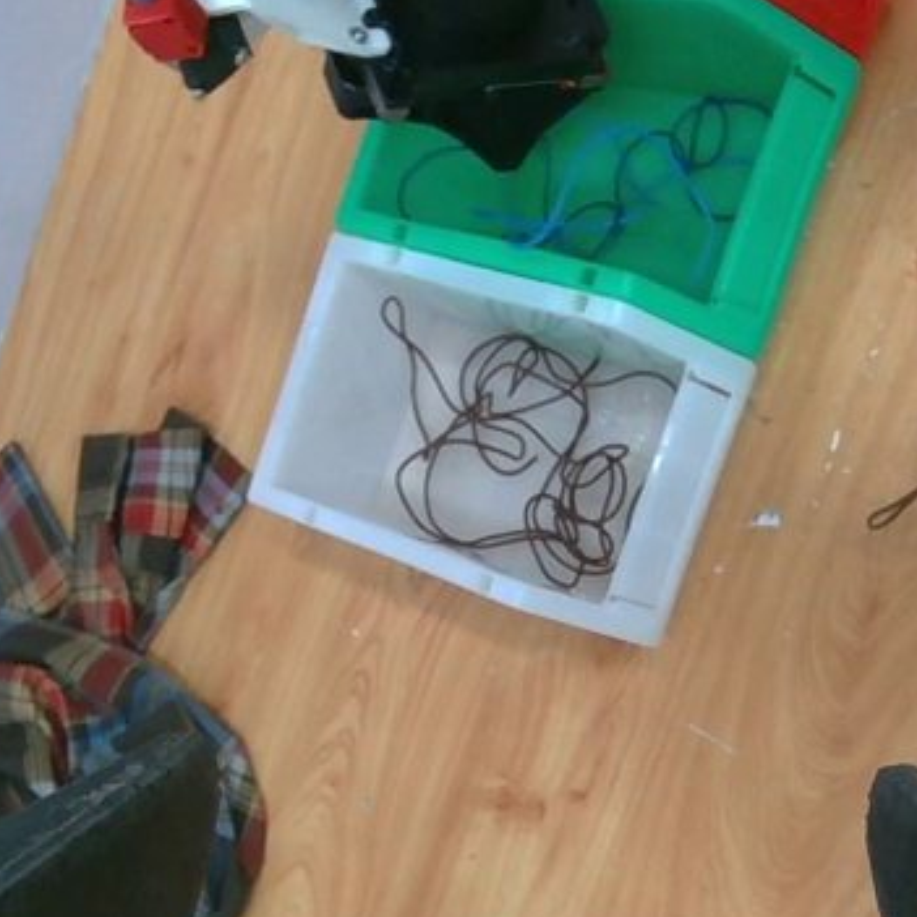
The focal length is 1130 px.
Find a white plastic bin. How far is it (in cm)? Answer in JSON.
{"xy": [340, 434], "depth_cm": 51.0}
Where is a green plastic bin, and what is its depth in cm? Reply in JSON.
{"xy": [764, 142], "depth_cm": 47.5}
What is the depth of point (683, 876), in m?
0.48
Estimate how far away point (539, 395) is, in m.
0.51
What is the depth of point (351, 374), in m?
0.50
